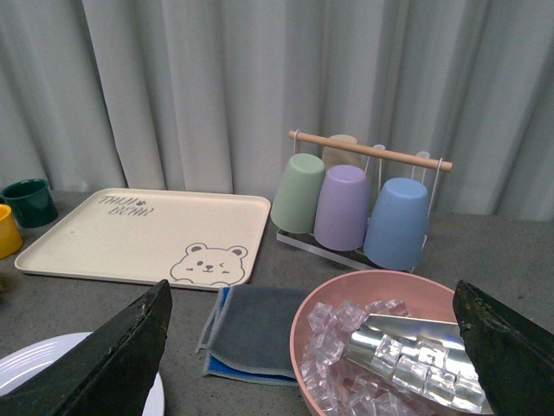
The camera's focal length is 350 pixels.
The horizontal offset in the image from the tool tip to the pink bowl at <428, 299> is 15.5 centimetres right.
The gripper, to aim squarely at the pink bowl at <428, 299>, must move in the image down.
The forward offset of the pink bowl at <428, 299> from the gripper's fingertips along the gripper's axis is 20.0 centimetres.
